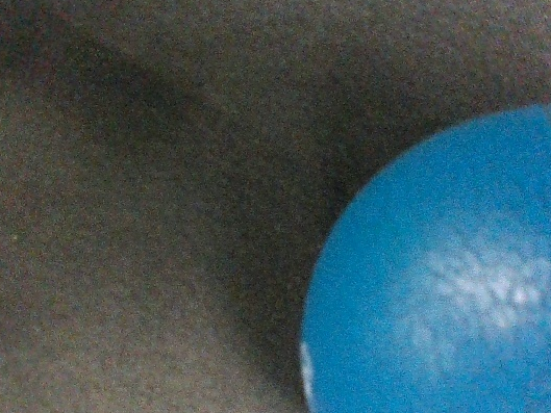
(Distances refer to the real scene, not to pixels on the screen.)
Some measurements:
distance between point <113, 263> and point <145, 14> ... 1.8 inches.
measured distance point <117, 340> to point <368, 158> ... 2.2 inches.
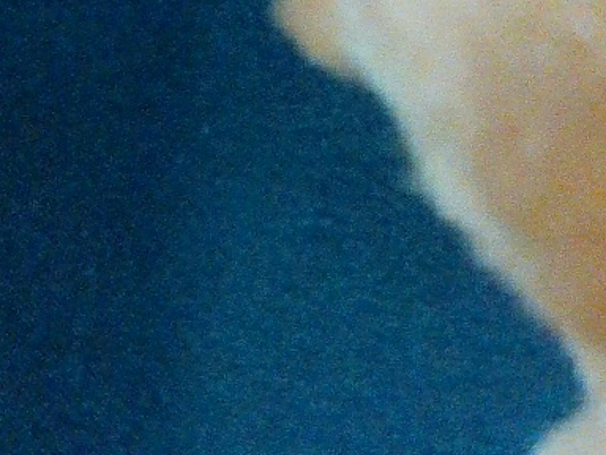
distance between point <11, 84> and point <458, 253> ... 2.1 inches.
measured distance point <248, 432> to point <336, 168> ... 1.2 inches.
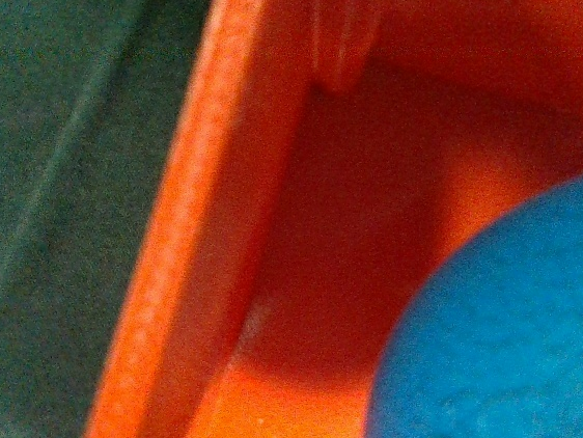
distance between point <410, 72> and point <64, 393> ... 3.6 inches.
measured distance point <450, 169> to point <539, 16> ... 1.6 inches.
